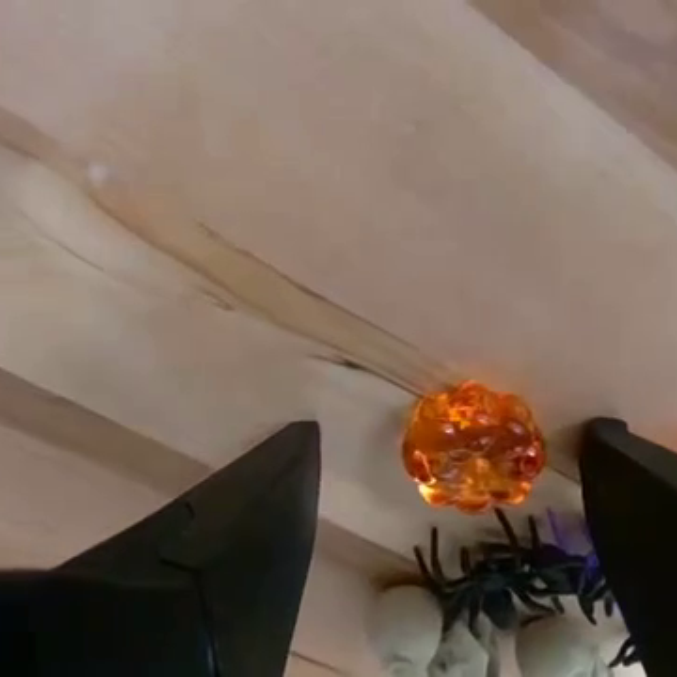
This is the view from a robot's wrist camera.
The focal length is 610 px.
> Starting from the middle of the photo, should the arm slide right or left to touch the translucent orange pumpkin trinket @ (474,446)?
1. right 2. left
1
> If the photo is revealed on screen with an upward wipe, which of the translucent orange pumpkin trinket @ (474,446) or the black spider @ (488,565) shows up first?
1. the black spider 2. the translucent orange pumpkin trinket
1
